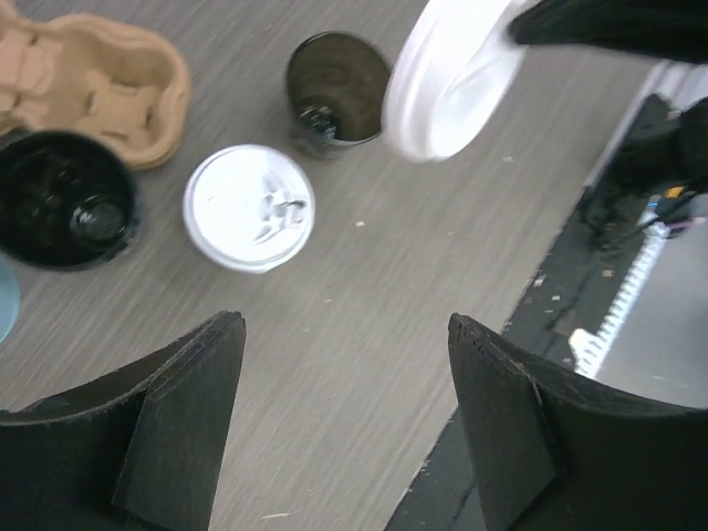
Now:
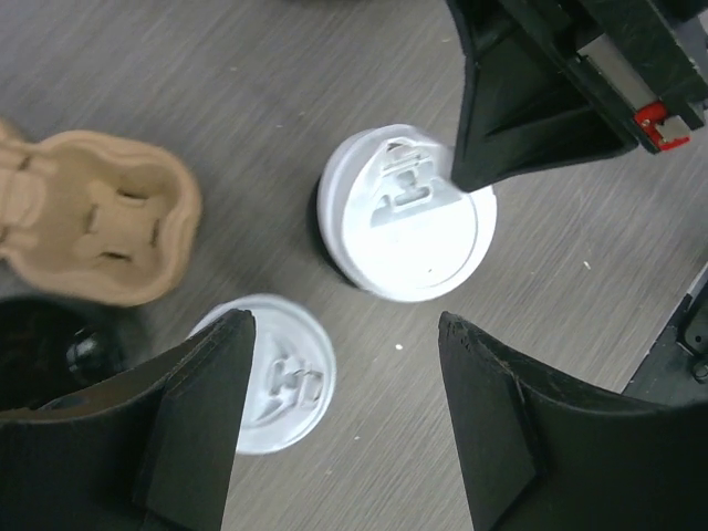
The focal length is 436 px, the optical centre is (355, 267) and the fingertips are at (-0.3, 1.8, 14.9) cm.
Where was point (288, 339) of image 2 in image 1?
[275, 173]
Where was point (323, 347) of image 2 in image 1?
[304, 181]
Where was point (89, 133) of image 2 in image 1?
[91, 16]
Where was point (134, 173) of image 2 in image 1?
[131, 58]
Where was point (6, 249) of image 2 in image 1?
[21, 112]
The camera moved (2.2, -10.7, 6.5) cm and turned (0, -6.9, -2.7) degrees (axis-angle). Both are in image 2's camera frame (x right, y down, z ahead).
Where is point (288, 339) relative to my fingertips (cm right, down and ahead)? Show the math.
Match in image 1: (275, 173)
Lens distortion: small
With the camera's turn undone = (275, 173) rotated by (0, 6.9, 2.7) degrees = (333, 172)
Shift in y = 172 - 339 = -167 px
Pixels from centre = 172 - 267 = -95 px
Depth = (focal length * move down - pixels from centre * move ahead) / shift = (436 * (-10.7) - (-95) * 6.5) / (-167) = (-4665.2 - (-617.5)) / (-167) = -4047.7 / (-167) = 24.2 cm
Right of the camera = (x - centre x) * depth / focal length = (288 - 355) * 24.2 / 436 = -3.7 cm
Down from the camera = (y - centre y) * depth / focal length = (339 - 267) * 24.2 / 436 = 4.0 cm
From the fingertips = (right, down, depth) - fingertips = (-3.7, 4.0, 24.2) - (-0.3, 1.8, 14.9) = (-3.4, 2.2, 9.3) cm
Would the fingertips close on that exact spot? no
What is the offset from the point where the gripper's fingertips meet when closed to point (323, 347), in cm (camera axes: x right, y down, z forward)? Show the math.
Match in image 1: (304, 181)
Lens distortion: small
With the camera's turn undone = (304, 181) rotated by (0, 6.9, 2.7) degrees = (361, 180)
Shift in y = 180 - 347 = -167 px
Pixels from centre = 180 - 267 = -87 px
Depth = (focal length * move down - pixels from centre * move ahead) / shift = (436 * (-10.7) - (-87) * 6.5) / (-167) = (-4665.2 - (-565.5)) / (-167) = -4099.7 / (-167) = 24.5 cm
Right of the camera = (x - centre x) * depth / focal length = (323 - 355) * 24.5 / 436 = -1.8 cm
Down from the camera = (y - centre y) * depth / focal length = (347 - 267) * 24.5 / 436 = 4.5 cm
From the fingertips = (right, down, depth) - fingertips = (-1.8, 4.5, 24.5) - (-0.3, 1.8, 14.9) = (-1.5, 2.7, 9.6) cm
Would the fingertips close on that exact spot? no
